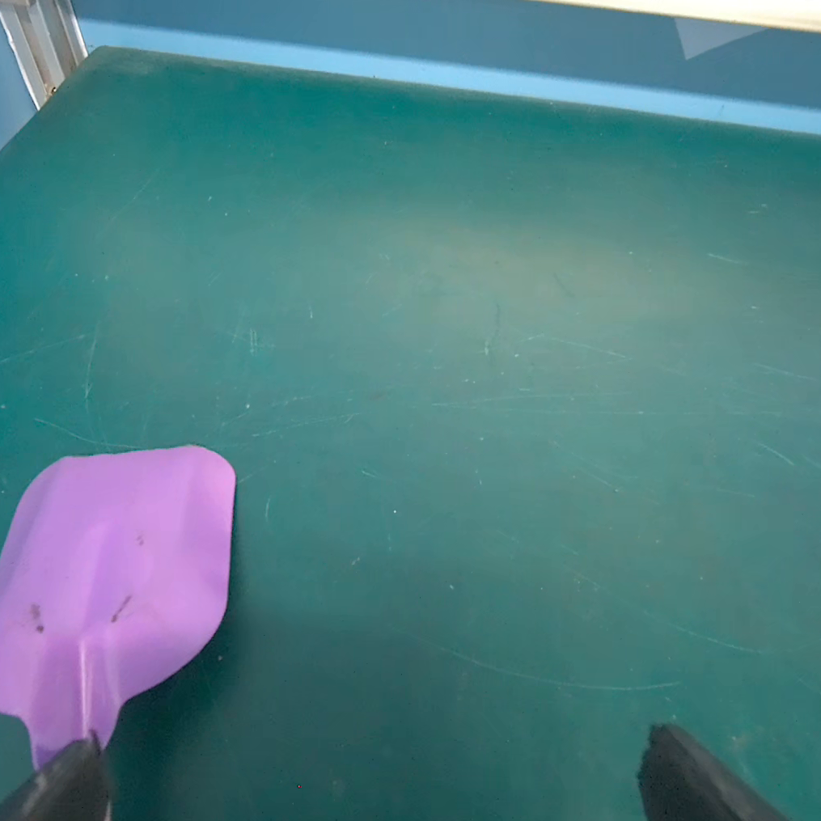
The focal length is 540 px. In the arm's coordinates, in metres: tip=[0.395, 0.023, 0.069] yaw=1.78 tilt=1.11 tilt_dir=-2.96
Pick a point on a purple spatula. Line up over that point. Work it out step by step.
Purple spatula: at (107, 581)
Going straight down, the gripper lands at: (352, 801)
Gap right in the image ≈ -0.071 m
Gap up in the image ≈ 0.050 m
Image right, in the arm's axes = (cos(yaw), sin(yaw)) = (cos(1.78), sin(1.78)) = (-0.208, 0.978)
Image up, in the arm's axes = (-sin(yaw), cos(yaw)) = (-0.978, -0.208)
Move = gap right × image right + gap up × image up = -0.071 × (-0.208, 0.978) + 0.050 × (-0.978, -0.208) = (-0.034, -0.080) m
Goal = tip + move = (0.395, 0.023) + (-0.034, -0.080) = (0.361, -0.057) m
Length of the move = √((-0.034)² + (-0.080)²) = 0.087 m
Lined up to begin with (within 0.02 m)? 0.087 ≥ 0.02, so no
